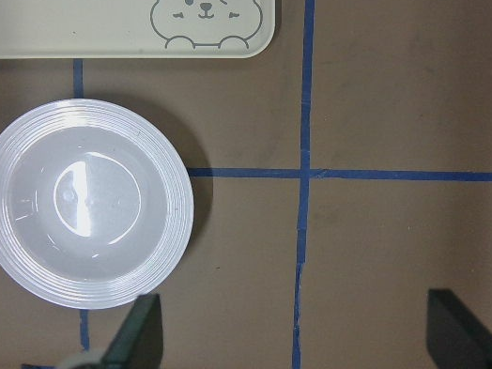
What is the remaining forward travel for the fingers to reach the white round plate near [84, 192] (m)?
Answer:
0.311
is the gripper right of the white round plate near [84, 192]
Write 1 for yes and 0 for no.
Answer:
1
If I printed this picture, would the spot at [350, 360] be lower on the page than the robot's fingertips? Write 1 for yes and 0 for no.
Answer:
1
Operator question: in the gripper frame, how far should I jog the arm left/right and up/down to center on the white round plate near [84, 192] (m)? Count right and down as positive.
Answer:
(-0.202, 0.030)
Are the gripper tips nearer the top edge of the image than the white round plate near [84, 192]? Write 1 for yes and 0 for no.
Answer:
0
